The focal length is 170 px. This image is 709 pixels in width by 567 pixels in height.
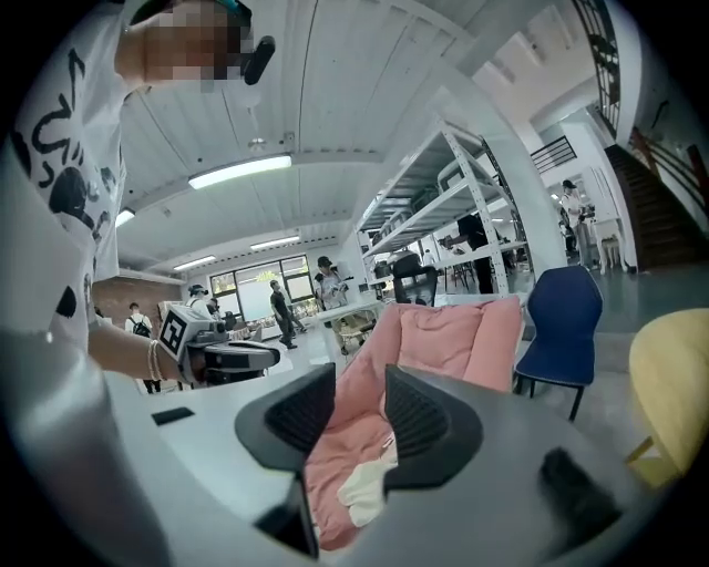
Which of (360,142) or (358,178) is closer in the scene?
(360,142)

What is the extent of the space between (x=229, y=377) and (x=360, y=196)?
374.8cm

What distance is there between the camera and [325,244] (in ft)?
18.456

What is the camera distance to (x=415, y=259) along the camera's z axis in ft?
4.196

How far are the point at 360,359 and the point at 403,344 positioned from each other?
0.217 metres

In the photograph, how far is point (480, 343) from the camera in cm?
41.2

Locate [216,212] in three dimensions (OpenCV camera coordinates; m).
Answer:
(-2.617, -1.361, 2.447)

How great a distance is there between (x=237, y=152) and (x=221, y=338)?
2.490 meters

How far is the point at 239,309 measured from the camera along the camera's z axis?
4.758m

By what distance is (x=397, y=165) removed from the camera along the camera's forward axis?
2.194 metres

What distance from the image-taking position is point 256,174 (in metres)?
2.013

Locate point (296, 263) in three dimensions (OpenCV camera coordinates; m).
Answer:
(-1.990, -0.719, 5.326)

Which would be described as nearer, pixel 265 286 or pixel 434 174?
pixel 434 174

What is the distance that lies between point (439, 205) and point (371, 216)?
117.4 cm

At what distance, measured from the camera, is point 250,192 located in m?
2.346

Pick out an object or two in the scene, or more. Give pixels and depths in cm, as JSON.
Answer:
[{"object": "armchair", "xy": [443, 332], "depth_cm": 54.0}]

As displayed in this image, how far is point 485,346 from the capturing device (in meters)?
0.386

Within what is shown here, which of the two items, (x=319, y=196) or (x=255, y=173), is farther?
(x=319, y=196)
